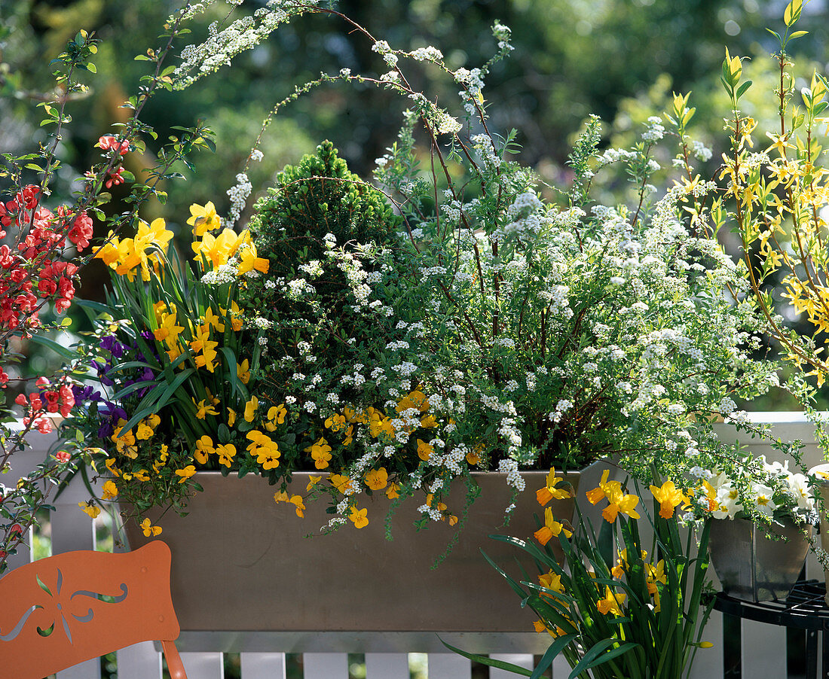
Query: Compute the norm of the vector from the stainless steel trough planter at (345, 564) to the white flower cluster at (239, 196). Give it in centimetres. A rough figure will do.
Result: Approximately 65 centimetres
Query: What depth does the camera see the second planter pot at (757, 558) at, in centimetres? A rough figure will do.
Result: Approximately 177 centimetres
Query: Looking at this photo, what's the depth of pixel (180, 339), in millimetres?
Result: Approximately 1801 millimetres
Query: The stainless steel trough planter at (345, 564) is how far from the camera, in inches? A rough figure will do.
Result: Approximately 71 inches
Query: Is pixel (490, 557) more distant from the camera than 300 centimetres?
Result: No
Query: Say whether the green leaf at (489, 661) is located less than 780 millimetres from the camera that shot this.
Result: No
